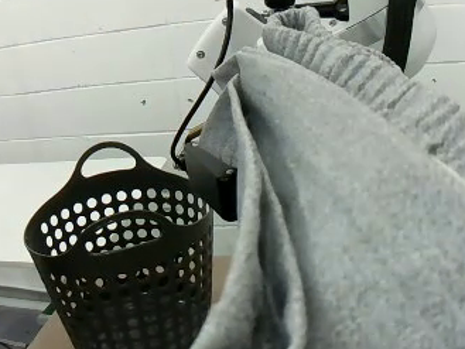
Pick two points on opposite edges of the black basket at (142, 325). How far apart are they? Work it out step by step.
Actual size ≈ 26.5 cm
Opposite edges: (73, 347), (173, 175)
Apparent size = sqrt((173 - 73)^2 + (347 - 175)^2) = 199 px
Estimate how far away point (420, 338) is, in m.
0.065
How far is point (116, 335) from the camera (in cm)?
56.9
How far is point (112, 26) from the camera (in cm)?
171.3
